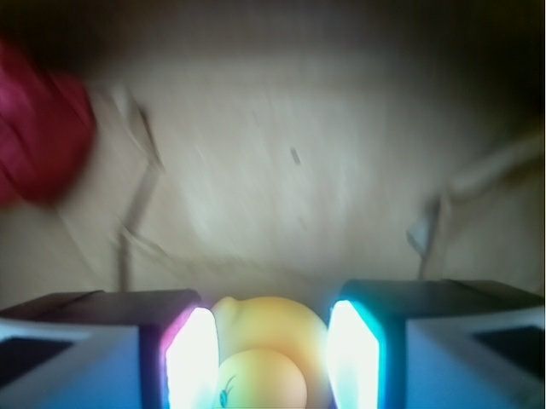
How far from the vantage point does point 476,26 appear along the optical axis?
0.266 ft

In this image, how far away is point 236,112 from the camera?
102 mm

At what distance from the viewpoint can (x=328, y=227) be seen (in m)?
0.094

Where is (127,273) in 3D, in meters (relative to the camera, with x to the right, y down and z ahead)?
(-0.049, 0.024, 0.104)

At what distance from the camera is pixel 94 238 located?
107mm

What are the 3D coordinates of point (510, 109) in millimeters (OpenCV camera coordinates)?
(82, -33, 84)

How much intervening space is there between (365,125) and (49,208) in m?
0.128

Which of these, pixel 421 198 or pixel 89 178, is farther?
pixel 89 178

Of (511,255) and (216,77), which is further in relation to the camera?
(216,77)

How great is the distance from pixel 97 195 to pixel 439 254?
0.124 m

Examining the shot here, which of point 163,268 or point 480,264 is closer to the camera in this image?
point 480,264

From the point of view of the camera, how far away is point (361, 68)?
94 millimetres

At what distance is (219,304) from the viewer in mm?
96

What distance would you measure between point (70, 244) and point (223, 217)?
0.211 ft

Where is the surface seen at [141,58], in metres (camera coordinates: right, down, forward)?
(-0.047, -0.060, 0.109)

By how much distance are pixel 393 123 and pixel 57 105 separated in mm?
115

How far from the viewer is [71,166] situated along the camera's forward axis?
0.350 feet

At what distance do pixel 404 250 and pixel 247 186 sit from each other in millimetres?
56

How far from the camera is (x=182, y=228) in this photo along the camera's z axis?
0.337 ft

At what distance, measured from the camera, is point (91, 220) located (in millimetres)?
108

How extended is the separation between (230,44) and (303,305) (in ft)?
0.314
